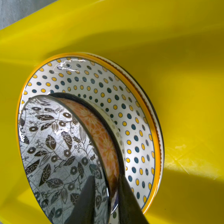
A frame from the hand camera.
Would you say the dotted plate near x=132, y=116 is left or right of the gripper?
Right
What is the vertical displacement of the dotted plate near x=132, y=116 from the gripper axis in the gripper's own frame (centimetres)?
1.4 centimetres up
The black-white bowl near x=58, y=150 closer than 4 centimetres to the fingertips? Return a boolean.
False
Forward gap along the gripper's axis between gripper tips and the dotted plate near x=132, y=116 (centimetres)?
6.0 centimetres
